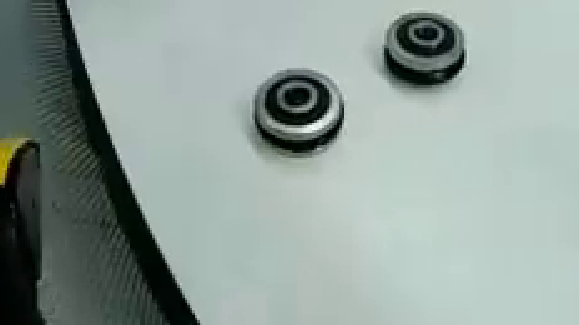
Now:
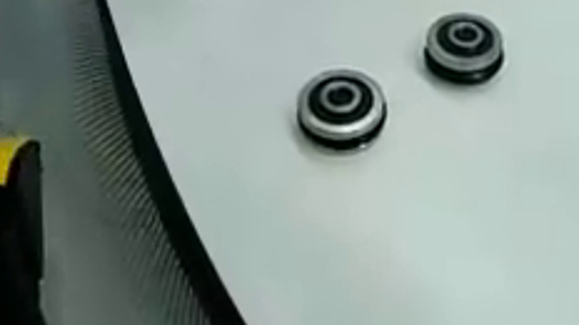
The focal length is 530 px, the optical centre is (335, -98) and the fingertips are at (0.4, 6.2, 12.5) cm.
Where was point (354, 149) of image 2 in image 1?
[311, 150]
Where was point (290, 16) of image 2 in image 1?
[249, 12]
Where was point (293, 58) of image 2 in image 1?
[254, 54]
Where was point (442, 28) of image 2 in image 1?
[402, 27]
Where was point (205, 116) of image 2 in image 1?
[162, 113]
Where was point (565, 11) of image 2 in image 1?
[529, 9]
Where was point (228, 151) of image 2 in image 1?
[184, 150]
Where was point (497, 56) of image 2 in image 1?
[459, 55]
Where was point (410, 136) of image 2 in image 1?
[370, 136]
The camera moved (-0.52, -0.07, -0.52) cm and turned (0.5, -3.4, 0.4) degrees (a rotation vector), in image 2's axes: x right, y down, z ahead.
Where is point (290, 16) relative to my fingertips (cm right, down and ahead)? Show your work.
Match in image 1: (249, 12)
Lens distortion: small
Corrected for the turn = (249, 12) rotated by (-0.5, 3.4, -0.4) degrees = (282, 16)
Parallax in x = 282 − 290 = -8 px, too small to triangulate
Estimated depth ≈ 32.5 cm
Right of the camera = (x − centre x) × depth / focal length = (290 − 335) × 32.5 / 530 = -2.8 cm
Down from the camera = (y − centre y) × depth / focal length = (16 − (-98)) × 32.5 / 530 = 7.0 cm
From the fingertips = (right, down, depth) − fingertips = (-2.8, 7.0, 32.5) − (0.4, 6.2, 12.5) = (-3.2, 0.8, 20.0) cm
Between the fingers? no
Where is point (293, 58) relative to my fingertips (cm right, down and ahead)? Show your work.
Match in image 1: (254, 54)
Lens distortion: small
Corrected for the turn = (254, 54) rotated by (-0.5, 3.4, -0.4) degrees = (287, 58)
Parallax in x = 287 − 293 = -6 px, too small to triangulate
Estimated depth ≈ 29.2 cm
Right of the camera ≈ -2.4 cm
Down from the camera ≈ 8.9 cm
From the fingertips = (right, down, depth) − fingertips = (-2.4, 8.9, 29.2) − (0.4, 6.2, 12.5) = (-2.8, 2.7, 16.7) cm
Between the fingers? no
